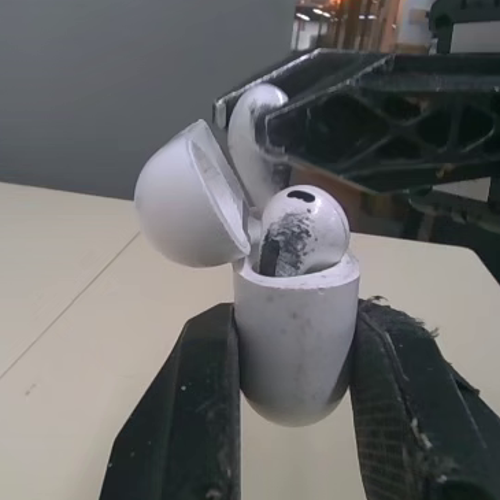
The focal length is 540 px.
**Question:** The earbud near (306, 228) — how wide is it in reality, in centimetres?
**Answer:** 1.3 centimeters

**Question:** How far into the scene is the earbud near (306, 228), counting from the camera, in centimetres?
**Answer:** 8.0 centimeters

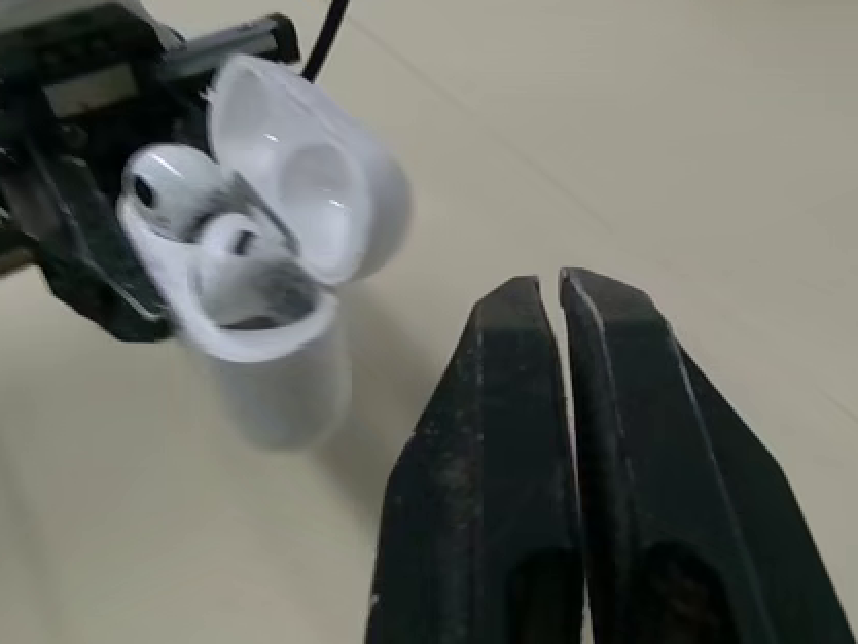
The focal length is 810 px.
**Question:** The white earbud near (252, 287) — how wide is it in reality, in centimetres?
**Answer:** 1.5 centimeters

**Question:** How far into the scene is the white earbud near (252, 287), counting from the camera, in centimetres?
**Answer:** 11.3 centimeters

